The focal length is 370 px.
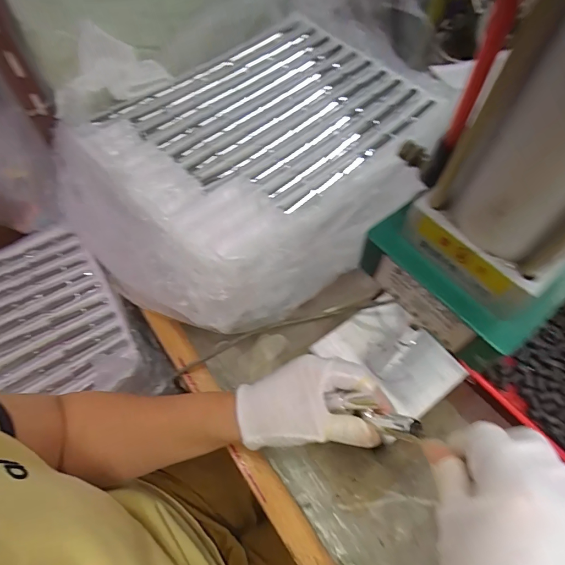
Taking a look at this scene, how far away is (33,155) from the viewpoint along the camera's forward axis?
51.5cm

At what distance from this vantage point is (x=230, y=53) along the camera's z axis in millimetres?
543

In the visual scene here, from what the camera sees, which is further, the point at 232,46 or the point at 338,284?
the point at 232,46

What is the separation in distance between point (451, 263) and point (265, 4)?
61.9 centimetres

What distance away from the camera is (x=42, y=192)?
576 mm

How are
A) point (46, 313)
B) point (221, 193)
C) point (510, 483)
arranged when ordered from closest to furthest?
point (510, 483) < point (221, 193) < point (46, 313)

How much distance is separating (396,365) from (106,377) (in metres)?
0.357

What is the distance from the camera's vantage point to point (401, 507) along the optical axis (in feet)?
1.223

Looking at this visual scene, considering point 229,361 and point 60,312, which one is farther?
point 60,312

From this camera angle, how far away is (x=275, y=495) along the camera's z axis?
14.01 inches

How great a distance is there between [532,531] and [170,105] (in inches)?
21.33

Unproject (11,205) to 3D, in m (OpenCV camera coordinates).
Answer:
(-0.440, -0.125, 0.601)

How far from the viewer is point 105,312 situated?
0.562 meters

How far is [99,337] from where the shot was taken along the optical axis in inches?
21.07

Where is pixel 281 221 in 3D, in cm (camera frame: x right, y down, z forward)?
(-0.1, -6.5, 39.6)

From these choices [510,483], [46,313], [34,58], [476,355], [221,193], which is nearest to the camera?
[510,483]

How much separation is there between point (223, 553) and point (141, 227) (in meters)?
0.365

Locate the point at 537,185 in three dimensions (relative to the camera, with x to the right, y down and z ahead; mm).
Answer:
(102, -39, 148)

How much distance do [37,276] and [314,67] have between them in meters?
0.530

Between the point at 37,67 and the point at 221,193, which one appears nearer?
the point at 221,193

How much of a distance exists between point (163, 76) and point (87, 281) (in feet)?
1.056

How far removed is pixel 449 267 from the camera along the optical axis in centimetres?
20.4

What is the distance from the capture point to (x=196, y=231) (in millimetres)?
389
